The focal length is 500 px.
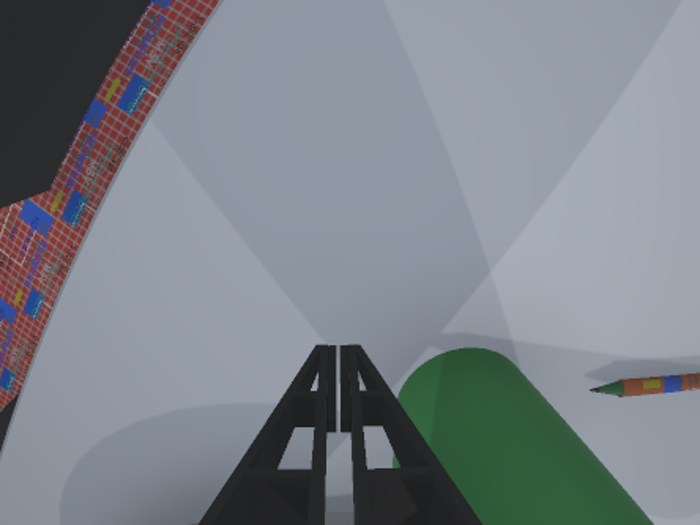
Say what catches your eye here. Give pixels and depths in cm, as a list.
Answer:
- pen (677, 382): 17.4 cm
- cup (514, 456): 10.6 cm

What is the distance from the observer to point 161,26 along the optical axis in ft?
2.35

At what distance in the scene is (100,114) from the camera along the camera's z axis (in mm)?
757

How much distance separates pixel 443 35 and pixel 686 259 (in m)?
0.12

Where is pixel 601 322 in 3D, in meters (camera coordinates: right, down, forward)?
(0.094, 0.022, 0.171)

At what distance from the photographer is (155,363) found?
174mm

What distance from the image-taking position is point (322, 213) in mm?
157

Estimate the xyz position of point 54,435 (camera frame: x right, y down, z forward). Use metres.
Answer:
(-0.131, 0.078, 0.187)

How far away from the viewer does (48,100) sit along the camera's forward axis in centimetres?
60.6

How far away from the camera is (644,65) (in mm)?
142

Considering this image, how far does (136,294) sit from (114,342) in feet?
0.08

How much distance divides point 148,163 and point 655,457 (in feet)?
0.81

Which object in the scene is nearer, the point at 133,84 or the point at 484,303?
the point at 484,303

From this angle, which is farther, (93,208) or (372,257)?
(93,208)

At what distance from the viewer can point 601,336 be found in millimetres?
173

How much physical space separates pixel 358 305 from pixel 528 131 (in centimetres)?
8.0

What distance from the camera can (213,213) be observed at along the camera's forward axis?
0.515ft
